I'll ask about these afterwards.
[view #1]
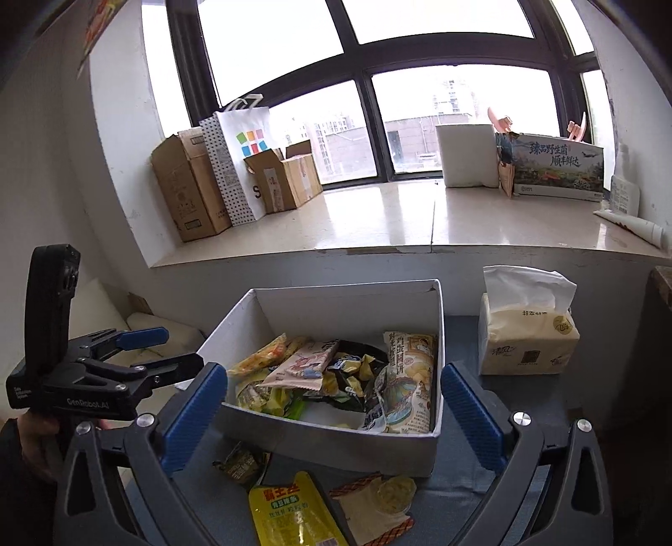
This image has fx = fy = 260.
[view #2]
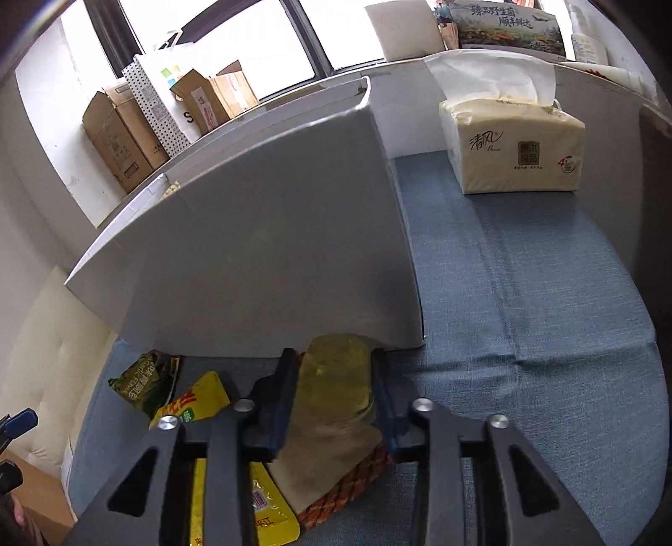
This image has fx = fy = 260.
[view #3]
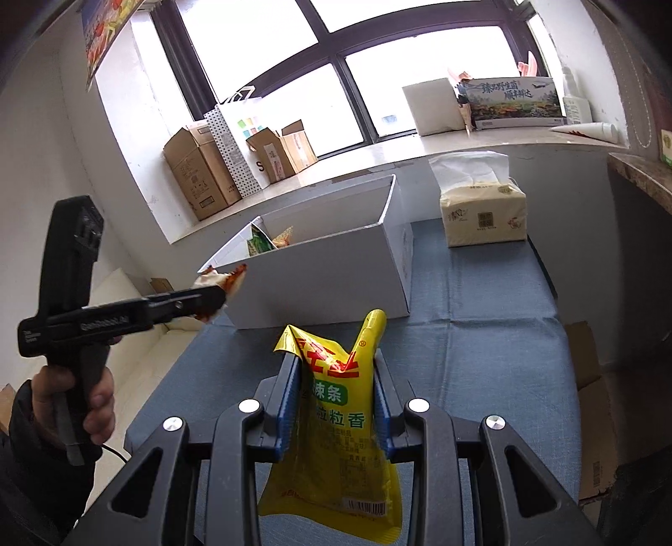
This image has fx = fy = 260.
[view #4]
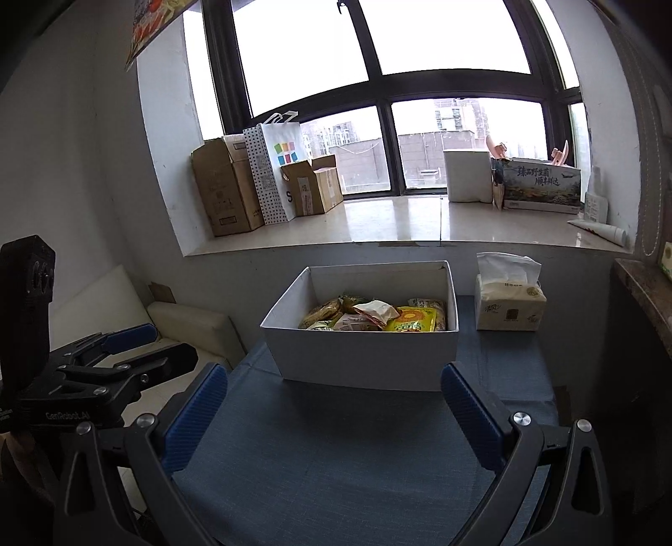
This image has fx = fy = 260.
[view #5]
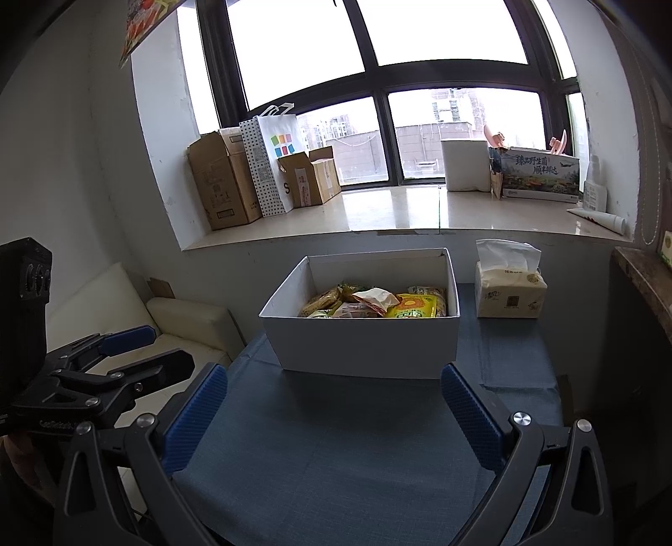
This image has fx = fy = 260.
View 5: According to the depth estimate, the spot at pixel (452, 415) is 288 millimetres from the camera.
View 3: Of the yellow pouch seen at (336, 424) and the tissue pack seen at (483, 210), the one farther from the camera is the tissue pack.
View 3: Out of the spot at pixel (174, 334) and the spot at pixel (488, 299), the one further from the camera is the spot at pixel (174, 334).
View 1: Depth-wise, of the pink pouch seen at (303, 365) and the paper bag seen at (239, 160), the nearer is the pink pouch.
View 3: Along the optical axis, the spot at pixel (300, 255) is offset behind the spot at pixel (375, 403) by 193 millimetres.
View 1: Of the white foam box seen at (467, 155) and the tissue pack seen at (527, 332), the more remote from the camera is the white foam box.
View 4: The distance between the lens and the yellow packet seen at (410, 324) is 368 millimetres.
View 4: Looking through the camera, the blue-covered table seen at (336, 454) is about 294 millimetres away.
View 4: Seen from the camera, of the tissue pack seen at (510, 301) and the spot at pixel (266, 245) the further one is the spot at pixel (266, 245).
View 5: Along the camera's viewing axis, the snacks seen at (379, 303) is 368 millimetres out.
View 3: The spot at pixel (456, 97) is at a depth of 540 millimetres.
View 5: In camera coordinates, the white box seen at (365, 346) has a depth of 347 millimetres.
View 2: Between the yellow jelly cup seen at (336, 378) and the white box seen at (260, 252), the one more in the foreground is the white box.
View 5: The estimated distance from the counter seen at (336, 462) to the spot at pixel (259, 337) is 324 millimetres.
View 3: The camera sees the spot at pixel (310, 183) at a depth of 554 millimetres.
